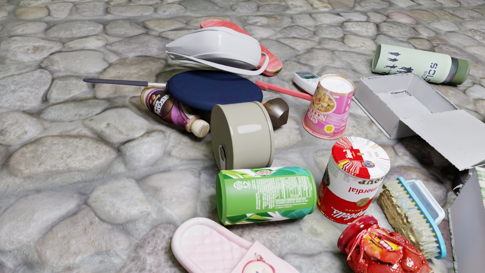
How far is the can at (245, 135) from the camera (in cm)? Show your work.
Edges: (241, 102), (241, 169)
Real span across the line of sight ≈ 11.5 cm
Apparent span = 169 - 102 = 67 px
Focal length ≈ 350 px
Distance = focal length · real span / apparent span = 350 · 11.5 / 67 = 60.1 cm
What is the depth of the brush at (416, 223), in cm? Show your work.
Edges: (385, 183), (440, 259)
Real span across the line of sight ≈ 14.9 cm
Apparent span = √((440 - 385)² + (259 - 183)²) = 94 px
Distance = focal length · real span / apparent span = 350 · 14.9 / 94 = 55.5 cm
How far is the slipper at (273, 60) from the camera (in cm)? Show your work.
Edges: (209, 19), (280, 71)
Real span across the line of sight ≈ 23.3 cm
Apparent span = √((280 - 209)² + (71 - 19)²) = 88 px
Distance = focal length · real span / apparent span = 350 · 23.3 / 88 = 92.7 cm
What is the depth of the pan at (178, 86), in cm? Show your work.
Edges: (83, 80), (252, 82)
Real span across the line of sight ≈ 34.2 cm
Apparent span = √((252 - 83)² + (82 - 80)²) = 169 px
Distance = focal length · real span / apparent span = 350 · 34.2 / 169 = 70.8 cm
